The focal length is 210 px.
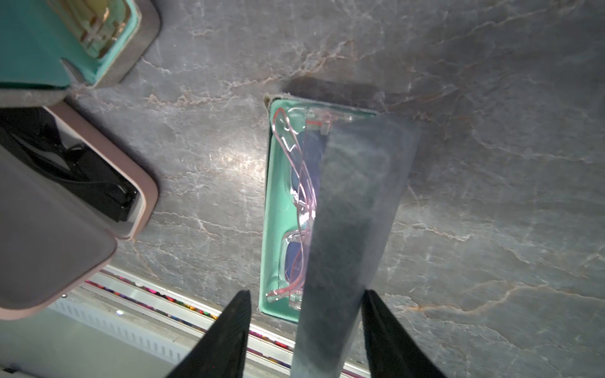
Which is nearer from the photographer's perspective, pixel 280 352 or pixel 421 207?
pixel 421 207

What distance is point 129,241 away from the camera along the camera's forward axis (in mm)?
204

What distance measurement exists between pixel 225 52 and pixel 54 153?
0.168 meters

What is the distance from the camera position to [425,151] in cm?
12.3

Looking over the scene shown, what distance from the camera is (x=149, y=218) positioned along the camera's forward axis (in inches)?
7.36

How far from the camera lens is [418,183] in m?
0.131

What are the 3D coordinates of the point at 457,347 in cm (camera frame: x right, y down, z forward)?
(12.6, 12.5, 17.3)

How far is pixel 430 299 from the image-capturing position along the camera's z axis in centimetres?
16.0

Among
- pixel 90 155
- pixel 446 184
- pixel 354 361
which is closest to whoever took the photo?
pixel 446 184

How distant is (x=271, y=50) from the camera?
4.72 inches

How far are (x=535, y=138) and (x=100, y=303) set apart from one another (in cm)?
43.1

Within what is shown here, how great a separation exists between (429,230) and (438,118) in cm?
6.7

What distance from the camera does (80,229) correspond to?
167 millimetres

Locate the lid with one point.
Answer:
(357, 203)

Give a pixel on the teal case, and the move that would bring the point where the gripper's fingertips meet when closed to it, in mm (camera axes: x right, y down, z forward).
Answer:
(272, 197), offset (-21, -43, 40)

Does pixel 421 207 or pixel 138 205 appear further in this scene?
pixel 138 205

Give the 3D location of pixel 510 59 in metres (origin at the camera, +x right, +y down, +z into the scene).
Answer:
(0.099, -0.056, 0.101)

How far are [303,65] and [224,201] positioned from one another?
0.348ft

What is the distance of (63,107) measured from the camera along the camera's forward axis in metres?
0.153
